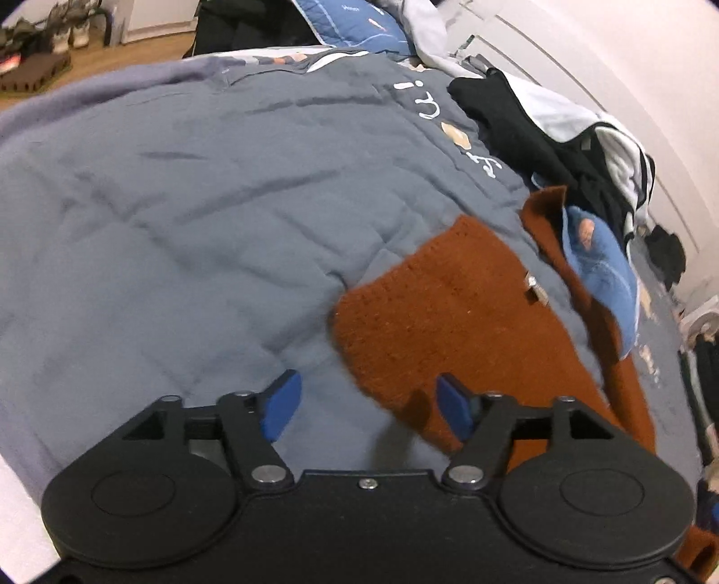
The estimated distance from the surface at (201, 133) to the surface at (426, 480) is 0.243 meters.
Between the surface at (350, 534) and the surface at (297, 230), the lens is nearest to the surface at (350, 534).
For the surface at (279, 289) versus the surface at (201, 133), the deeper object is the surface at (201, 133).
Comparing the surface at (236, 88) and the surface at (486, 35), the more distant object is the surface at (486, 35).
